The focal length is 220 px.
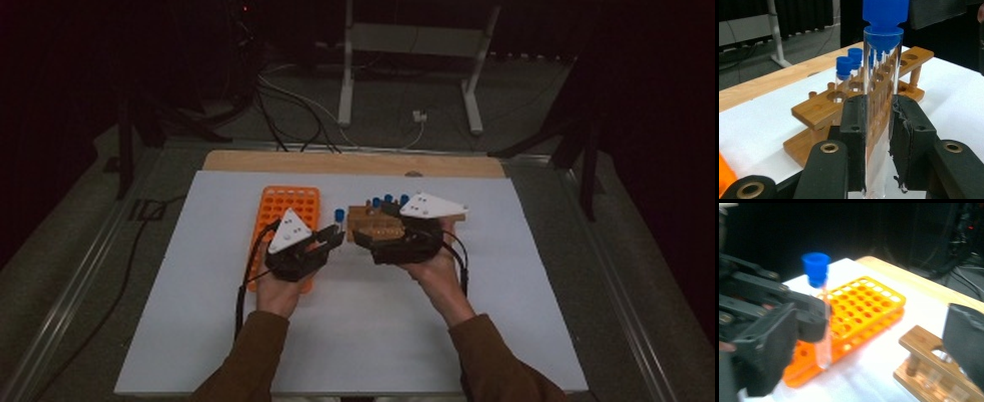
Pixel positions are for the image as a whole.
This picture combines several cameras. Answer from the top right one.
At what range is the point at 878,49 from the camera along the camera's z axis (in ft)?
0.21

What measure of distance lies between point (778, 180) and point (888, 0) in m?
0.24

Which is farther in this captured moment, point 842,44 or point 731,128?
point 842,44

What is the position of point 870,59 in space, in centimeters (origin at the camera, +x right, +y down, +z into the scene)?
(0.6, -1.2, 6.8)

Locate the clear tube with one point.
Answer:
(878,111)

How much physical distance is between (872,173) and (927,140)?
31mm

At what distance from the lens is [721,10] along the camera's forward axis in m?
1.76

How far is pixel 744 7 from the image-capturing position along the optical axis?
1892 millimetres

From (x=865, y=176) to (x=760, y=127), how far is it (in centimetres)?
26.5

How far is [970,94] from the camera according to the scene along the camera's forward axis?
0.40 meters

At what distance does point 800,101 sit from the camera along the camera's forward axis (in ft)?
1.20

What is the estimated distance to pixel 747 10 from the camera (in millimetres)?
1921

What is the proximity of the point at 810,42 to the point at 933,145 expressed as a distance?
93.07 inches

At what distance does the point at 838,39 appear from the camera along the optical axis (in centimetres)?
240.7

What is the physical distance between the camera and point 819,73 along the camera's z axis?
17.71 inches

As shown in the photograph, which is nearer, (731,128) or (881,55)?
(881,55)

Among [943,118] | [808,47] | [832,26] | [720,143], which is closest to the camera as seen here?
[720,143]

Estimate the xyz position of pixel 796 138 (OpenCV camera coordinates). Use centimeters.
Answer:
(-6.9, 4.9, 27.6)
